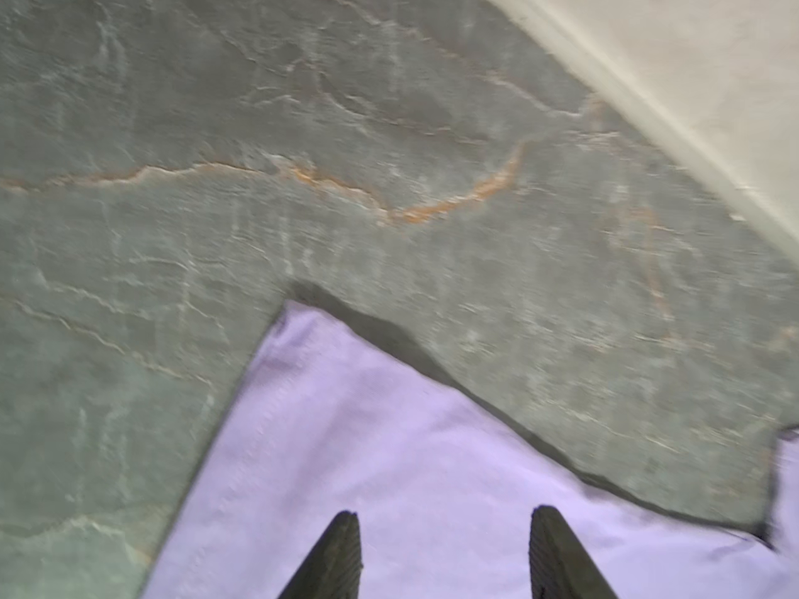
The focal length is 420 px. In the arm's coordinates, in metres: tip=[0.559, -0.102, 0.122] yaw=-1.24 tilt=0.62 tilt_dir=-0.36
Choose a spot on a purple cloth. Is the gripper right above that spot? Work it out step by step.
Purple cloth: at (344, 432)
Going straight down, the gripper lands at: (345, 421)
Offset right in the picture ≈ 0.000 m
Offset up in the picture ≈ -0.004 m
Picture right, in the arm's axes = (cos(yaw), sin(yaw)) = (cos(-1.24), sin(-1.24)) = (0.325, -0.946)
Picture up, in the arm's axes = (-sin(yaw), cos(yaw)) = (0.946, 0.325)
Move = offset right * picture right + offset up * picture up = 0.000 * (0.325, -0.946) + (-0.004) * (0.946, 0.325) = (-0.004, -0.001) m
New position = tip + move = (0.559, -0.102) + (-0.004, -0.001) = (0.555, -0.103) m
Length of the move = sqrt((-0.004)^2 + (-0.001)^2) = 0.004 m
Lined up (within 0.02 m)? 0.004 < 0.02, so yes
